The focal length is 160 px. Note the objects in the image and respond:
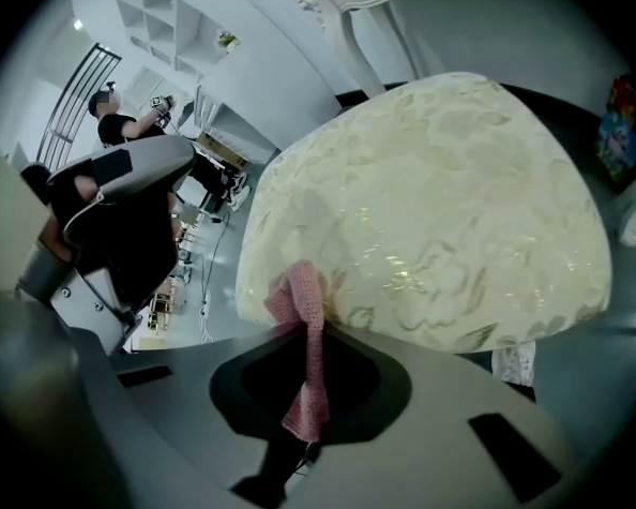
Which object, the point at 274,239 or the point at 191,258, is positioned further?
the point at 191,258

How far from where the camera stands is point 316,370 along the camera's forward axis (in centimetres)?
9.6

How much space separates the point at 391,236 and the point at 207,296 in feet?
5.681

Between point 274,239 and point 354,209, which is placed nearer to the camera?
point 354,209

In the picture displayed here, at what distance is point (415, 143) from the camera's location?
0.289ft

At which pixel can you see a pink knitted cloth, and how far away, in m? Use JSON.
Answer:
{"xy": [303, 304], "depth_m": 0.103}

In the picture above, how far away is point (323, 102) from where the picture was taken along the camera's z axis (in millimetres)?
819

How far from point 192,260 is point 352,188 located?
2842 mm

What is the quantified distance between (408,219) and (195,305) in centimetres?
211.9

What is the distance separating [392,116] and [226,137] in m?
1.522

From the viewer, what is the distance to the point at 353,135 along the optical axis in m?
0.128

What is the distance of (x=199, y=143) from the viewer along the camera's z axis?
1.353 meters

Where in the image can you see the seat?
(429, 212)

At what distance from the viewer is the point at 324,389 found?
3.73 inches

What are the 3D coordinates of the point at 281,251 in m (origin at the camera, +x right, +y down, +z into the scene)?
(-0.035, -0.003, 0.149)

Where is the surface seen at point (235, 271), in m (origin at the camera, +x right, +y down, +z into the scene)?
(-0.611, 0.131, 1.118)

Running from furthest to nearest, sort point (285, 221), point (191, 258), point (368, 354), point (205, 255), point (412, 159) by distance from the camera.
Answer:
1. point (191, 258)
2. point (205, 255)
3. point (285, 221)
4. point (412, 159)
5. point (368, 354)

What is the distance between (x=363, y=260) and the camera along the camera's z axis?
0.095 m

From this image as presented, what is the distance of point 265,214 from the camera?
0.611 feet
